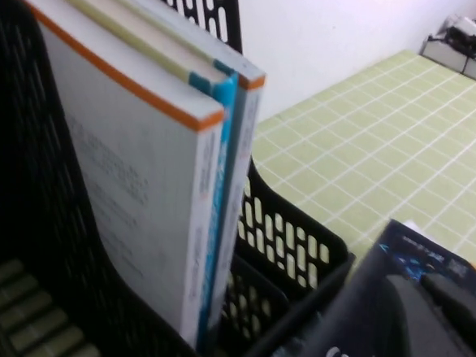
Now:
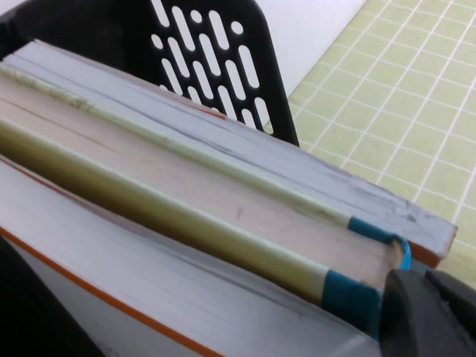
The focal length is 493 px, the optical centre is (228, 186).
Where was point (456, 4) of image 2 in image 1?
[441, 88]
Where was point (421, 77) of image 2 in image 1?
[389, 129]
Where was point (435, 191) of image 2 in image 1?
[367, 205]
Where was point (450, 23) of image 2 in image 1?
[429, 99]
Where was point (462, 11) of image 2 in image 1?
[443, 94]
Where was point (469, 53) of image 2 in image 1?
[436, 123]
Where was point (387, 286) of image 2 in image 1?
on the gripper
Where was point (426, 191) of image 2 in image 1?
[359, 202]
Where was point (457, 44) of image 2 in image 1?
[429, 114]
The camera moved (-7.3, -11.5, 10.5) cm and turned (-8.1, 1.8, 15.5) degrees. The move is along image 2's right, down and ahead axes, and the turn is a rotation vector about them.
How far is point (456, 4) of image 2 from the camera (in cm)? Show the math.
In image 1: (441, 88)
Lens distortion: small
Corrected for the turn = (441, 88) rotated by (8.1, -1.8, -15.5) degrees = (388, -39)
Disparity in x = 388 - 456 = -68 px
Pixels from centre = 388 - 228 = 160 px
Depth = (focal length * move right - pixels from centre * move ahead) / disparity = (493 * (-7.3) - 160 * 10.5) / (-68) = (-3598.9 - 1680) / (-68) = -5278.9 / (-68) = 77.6 cm
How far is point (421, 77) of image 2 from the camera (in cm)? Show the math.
In image 1: (389, 129)
Lens distortion: small
Corrected for the turn = (389, 129) rotated by (8.1, -1.8, -15.5) degrees = (346, 18)
Disparity in x = 346 - 421 = -75 px
Pixels from centre = 346 - 228 = 118 px
Depth = (focal length * move right - pixels from centre * move ahead) / disparity = (493 * (-7.3) - 118 * 10.5) / (-75) = (-3598.9 - 1239) / (-75) = -4837.9 / (-75) = 64.5 cm
